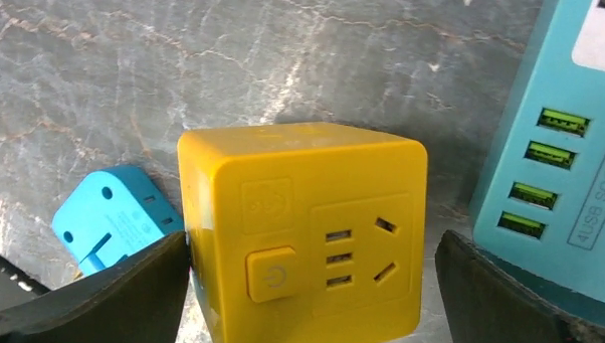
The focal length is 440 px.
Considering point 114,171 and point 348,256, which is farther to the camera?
point 114,171

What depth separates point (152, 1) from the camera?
18.6 cm

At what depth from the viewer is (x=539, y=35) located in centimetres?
12.1

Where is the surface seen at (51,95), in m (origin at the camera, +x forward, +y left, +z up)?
(0.215, 0.121, 0.037)

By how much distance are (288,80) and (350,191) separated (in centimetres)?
7.4

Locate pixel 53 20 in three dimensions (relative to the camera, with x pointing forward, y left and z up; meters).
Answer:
(0.205, 0.114, 0.069)

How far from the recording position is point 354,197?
0.112m

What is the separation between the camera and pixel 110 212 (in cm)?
19.6

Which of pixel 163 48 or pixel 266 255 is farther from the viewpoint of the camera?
pixel 163 48

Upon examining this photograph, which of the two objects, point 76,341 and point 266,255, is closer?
point 76,341

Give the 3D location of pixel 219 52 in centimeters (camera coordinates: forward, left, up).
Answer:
(17.9, 3.3, 4.8)

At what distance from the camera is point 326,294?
0.373ft

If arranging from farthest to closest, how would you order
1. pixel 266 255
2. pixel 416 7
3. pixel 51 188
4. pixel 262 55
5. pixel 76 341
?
pixel 51 188 → pixel 262 55 → pixel 416 7 → pixel 266 255 → pixel 76 341

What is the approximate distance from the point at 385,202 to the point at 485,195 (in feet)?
0.110

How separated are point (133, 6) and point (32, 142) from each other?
0.307 ft

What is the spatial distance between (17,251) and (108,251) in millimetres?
86

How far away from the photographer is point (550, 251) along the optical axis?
12.1 centimetres

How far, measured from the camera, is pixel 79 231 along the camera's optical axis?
0.205 metres

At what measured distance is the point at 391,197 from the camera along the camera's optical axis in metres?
0.116

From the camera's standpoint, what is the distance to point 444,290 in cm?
13.4

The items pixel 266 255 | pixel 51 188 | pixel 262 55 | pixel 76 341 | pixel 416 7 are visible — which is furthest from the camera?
pixel 51 188

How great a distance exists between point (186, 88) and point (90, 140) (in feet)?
0.200

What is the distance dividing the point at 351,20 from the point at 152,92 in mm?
93
